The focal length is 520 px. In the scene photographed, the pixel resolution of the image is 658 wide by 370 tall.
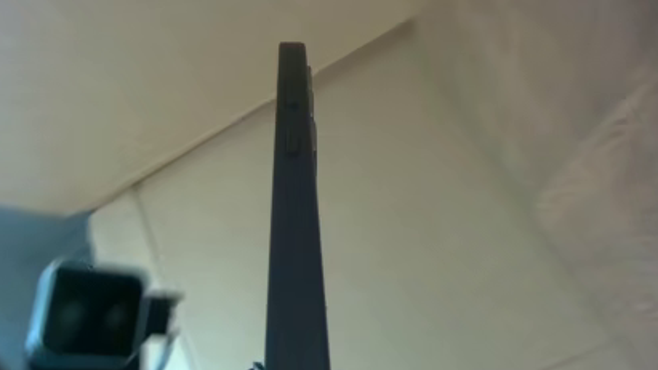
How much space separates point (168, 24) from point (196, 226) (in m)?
0.480

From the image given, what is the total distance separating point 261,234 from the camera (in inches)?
39.40

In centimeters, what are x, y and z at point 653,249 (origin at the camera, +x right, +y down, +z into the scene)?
(27.7, 5.5, 44.7)

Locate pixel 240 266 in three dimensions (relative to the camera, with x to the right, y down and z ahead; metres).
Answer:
(-0.170, 0.158, 0.993)

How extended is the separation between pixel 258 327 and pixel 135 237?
0.342 m

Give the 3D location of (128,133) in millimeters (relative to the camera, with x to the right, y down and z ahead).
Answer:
(-330, -84, 849)

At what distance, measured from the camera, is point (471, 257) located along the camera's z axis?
0.883m

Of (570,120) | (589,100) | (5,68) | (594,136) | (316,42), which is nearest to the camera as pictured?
(589,100)

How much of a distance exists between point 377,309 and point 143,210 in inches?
21.20

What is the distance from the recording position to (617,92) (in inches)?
14.07

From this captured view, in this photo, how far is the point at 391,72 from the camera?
1013mm

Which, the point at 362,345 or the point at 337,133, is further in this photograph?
the point at 337,133

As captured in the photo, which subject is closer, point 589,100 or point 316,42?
point 589,100

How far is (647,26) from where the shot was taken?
0.934ft

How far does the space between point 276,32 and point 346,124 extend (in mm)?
275

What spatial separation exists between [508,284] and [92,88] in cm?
70.2

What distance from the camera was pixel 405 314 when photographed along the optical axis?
2.905ft

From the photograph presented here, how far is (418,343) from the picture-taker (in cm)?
86.7

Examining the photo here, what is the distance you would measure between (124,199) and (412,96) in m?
0.643

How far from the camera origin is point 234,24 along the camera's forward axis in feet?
2.382

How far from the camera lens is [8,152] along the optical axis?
2.454 feet

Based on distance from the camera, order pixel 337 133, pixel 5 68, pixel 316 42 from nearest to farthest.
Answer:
pixel 5 68, pixel 316 42, pixel 337 133
